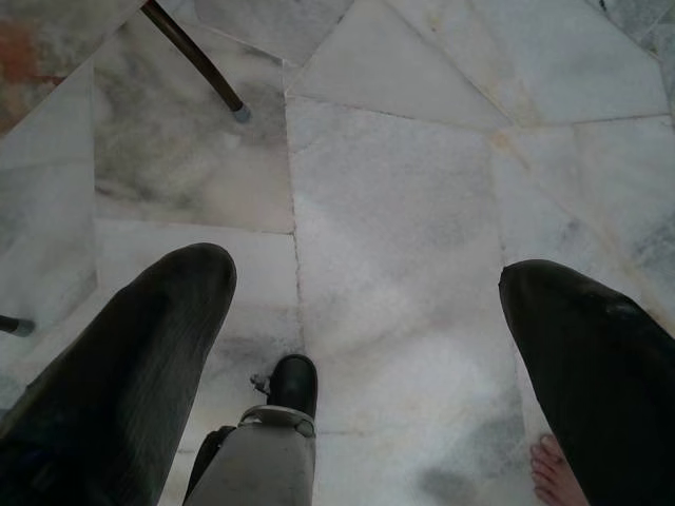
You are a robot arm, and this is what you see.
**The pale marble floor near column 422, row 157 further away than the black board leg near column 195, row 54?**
Yes

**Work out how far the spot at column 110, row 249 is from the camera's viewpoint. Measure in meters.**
Around 0.66 m

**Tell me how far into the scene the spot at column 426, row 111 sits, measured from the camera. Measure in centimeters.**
Around 69 cm

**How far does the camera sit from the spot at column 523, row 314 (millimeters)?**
Around 93 mm

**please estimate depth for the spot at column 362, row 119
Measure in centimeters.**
Around 68 cm

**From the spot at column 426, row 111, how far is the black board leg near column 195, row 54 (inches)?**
Around 14 in

